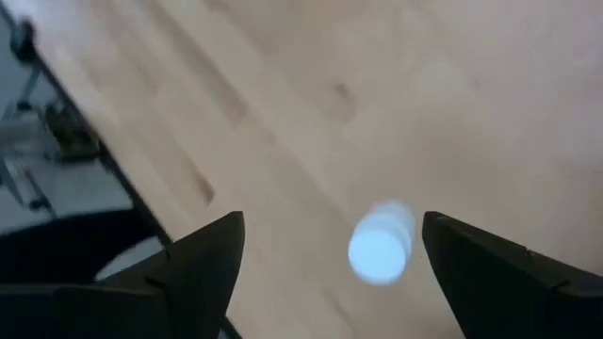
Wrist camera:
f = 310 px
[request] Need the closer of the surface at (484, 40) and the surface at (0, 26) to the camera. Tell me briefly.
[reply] The surface at (484, 40) is closer.
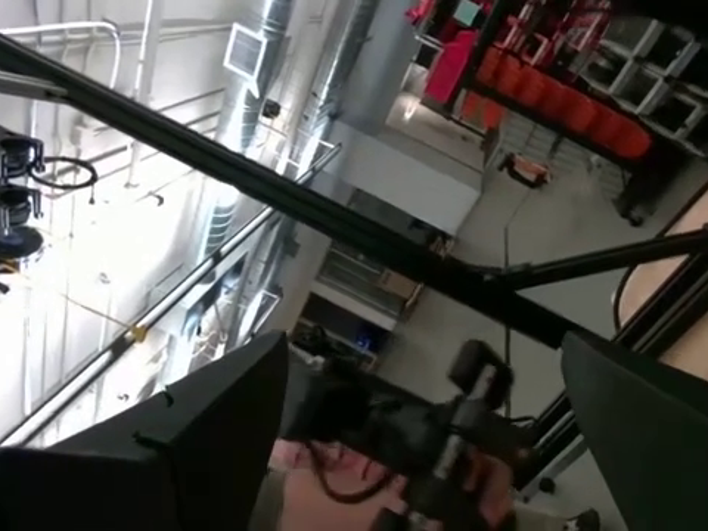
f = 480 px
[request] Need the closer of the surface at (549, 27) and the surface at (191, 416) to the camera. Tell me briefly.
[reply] The surface at (191, 416) is closer.
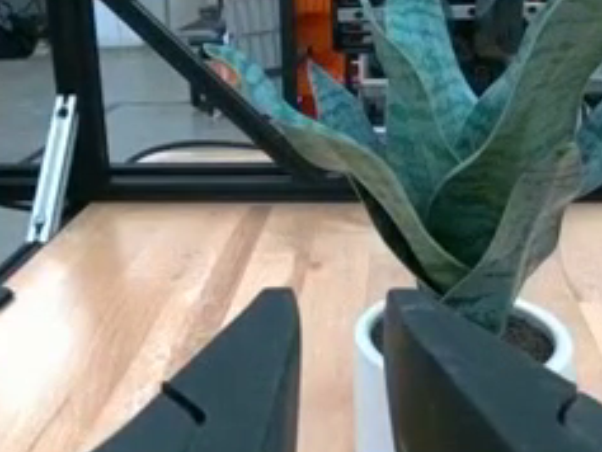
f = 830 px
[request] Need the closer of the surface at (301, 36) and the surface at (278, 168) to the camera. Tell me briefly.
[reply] The surface at (278, 168) is closer.
